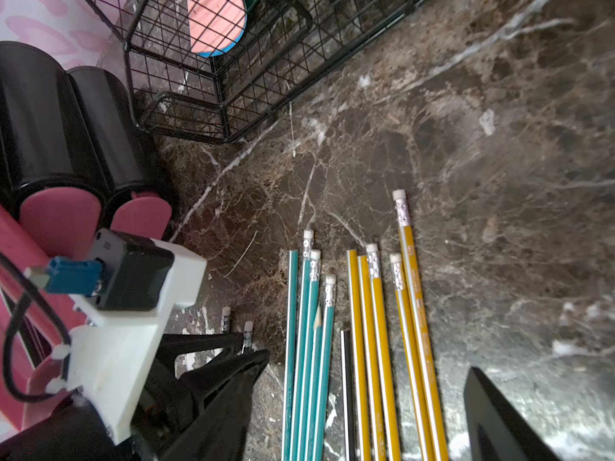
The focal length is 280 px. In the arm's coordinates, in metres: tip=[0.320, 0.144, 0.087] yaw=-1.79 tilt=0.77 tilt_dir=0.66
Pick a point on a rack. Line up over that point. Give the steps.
Rack: pixel (246, 63)
Spot straight below the gripper: (434, 328)
Error right in the image ≈ -0.155 m
Error up in the image ≈ 0.180 m
Image right, in the arm's axes = (cos(yaw), sin(yaw)) = (cos(-1.79), sin(-1.79)) = (-0.217, -0.976)
Image up, in the arm's axes = (-sin(yaw), cos(yaw)) = (0.976, -0.217)
Move = error right * image right + error up * image up = -0.155 * (-0.217, -0.976) + 0.180 * (0.976, -0.217) = (0.209, 0.112) m
Goal = tip + move = (0.320, 0.144) + (0.209, 0.112) = (0.529, 0.256) m
Distance to move = sqrt(0.209^2 + 0.112^2) = 0.237 m
Already lined up (within 0.02 m)? 0.237 >= 0.02, so no
